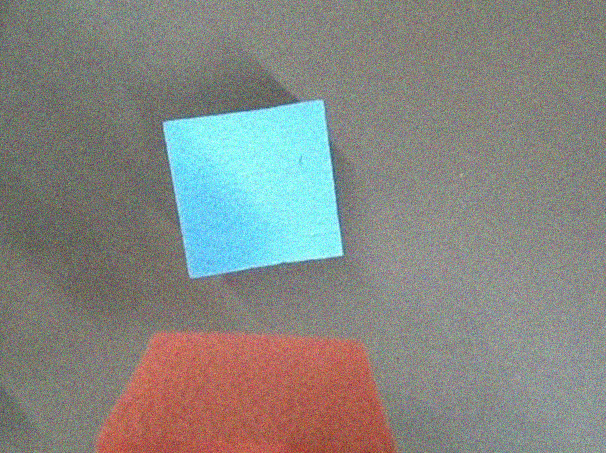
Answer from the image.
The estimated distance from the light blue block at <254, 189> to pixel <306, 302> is 89 millimetres.
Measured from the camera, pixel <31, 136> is 270 millimetres away.
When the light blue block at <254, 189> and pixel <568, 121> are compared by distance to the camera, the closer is the light blue block at <254, 189>.
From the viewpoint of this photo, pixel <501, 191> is 292 millimetres away.
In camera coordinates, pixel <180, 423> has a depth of 117 millimetres.
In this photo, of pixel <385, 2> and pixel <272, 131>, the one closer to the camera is pixel <272, 131>.
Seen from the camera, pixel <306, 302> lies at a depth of 291 millimetres.
